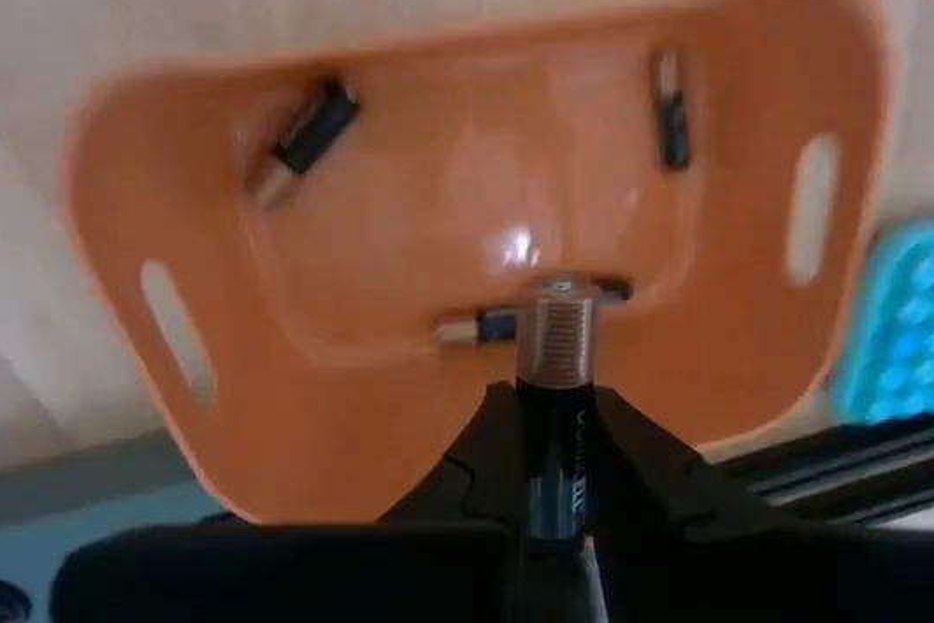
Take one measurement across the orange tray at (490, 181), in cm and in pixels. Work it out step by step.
True span ~ 20.6 cm
Edges: (113, 311), (864, 216)
Span in the image = sqrt((864 - 113)**2 + (311 - 216)**2) = 757 px
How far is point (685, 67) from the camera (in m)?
0.204
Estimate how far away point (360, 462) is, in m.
0.214
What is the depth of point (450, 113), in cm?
20.1
